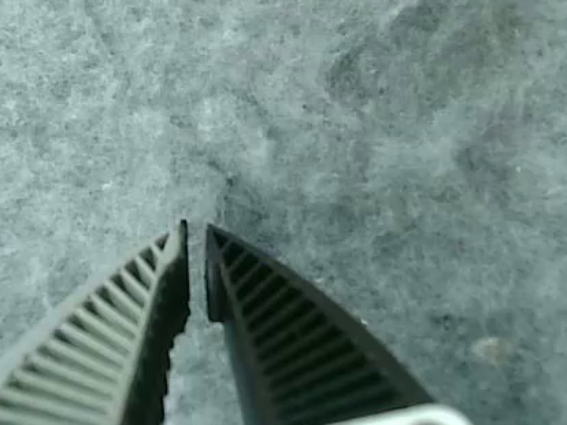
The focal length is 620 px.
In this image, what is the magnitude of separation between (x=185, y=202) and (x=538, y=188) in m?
0.08

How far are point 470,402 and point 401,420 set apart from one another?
7.1 cm

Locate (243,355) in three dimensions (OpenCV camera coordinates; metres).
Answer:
(-0.006, 0.022, 0.097)

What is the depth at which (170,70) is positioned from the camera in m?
0.15

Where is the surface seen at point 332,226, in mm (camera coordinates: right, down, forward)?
(11, 3, 145)

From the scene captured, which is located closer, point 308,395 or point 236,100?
point 308,395

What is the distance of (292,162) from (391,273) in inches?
1.35

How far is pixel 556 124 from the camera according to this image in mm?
148

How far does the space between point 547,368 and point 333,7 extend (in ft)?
0.32

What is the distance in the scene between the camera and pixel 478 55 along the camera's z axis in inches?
5.95

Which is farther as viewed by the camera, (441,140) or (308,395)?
(441,140)

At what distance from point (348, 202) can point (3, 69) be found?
9.1 centimetres

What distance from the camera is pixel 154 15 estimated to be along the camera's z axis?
5.97 inches

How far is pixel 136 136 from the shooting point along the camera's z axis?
0.15m

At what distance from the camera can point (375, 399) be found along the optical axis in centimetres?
8.5

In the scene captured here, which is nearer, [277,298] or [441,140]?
[277,298]

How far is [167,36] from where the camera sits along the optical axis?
5.94 inches

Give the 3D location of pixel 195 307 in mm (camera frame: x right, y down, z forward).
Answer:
(-20, 22, 142)

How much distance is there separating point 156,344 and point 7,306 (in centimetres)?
5.9

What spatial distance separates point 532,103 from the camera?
0.15 m

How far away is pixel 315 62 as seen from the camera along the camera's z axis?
0.493 feet
